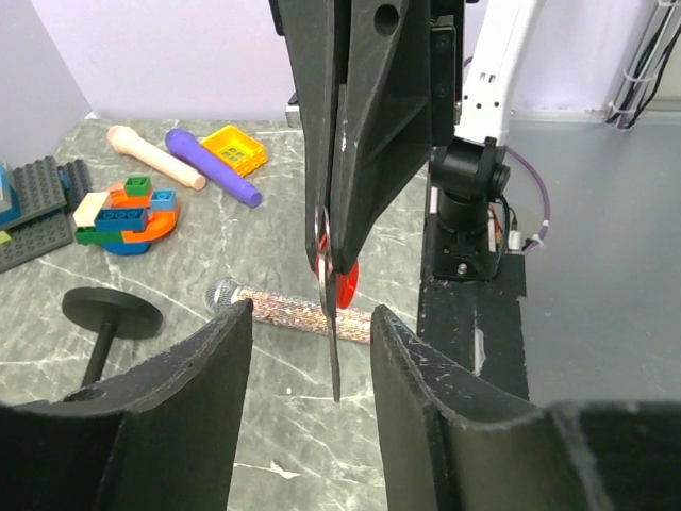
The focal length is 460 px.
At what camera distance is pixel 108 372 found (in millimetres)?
541

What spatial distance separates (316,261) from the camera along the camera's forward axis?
155mm

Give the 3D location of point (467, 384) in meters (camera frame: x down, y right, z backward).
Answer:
(0.024, 0.023, -0.085)

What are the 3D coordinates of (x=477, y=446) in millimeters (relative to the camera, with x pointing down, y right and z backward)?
(19, 14, -46)

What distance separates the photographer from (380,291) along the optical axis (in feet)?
1.919

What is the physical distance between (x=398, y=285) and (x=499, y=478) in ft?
1.780

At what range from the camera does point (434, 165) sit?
0.537 m

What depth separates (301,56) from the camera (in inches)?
6.03

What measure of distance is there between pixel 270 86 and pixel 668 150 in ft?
2.168

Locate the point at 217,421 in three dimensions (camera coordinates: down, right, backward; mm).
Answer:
(39, -29, -106)

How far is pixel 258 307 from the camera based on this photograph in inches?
21.29

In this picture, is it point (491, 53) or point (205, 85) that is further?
point (205, 85)

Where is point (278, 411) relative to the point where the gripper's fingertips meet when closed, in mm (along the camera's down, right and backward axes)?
(150, -58, -344)

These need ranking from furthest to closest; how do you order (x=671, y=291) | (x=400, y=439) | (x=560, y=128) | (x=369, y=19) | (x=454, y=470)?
(x=560, y=128) > (x=671, y=291) > (x=369, y=19) > (x=400, y=439) > (x=454, y=470)

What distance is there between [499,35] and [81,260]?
0.622 m

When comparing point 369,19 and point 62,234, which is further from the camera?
point 62,234

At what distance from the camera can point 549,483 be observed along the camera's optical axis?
0.123ft

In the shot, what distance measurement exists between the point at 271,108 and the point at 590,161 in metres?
0.558

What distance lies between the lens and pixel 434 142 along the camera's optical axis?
0.200m

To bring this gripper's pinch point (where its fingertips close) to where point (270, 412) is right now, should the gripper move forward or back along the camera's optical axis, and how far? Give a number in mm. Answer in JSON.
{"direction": "forward", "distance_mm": 344}

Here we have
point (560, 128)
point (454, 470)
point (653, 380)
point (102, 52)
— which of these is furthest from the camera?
point (102, 52)

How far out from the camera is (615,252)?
58.7cm

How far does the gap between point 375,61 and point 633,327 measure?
1.671ft

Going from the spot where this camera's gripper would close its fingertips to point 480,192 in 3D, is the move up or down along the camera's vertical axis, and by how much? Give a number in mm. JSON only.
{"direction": "up", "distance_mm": 91}

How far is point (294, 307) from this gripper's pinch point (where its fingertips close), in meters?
0.388

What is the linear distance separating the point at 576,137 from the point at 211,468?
79.4 centimetres
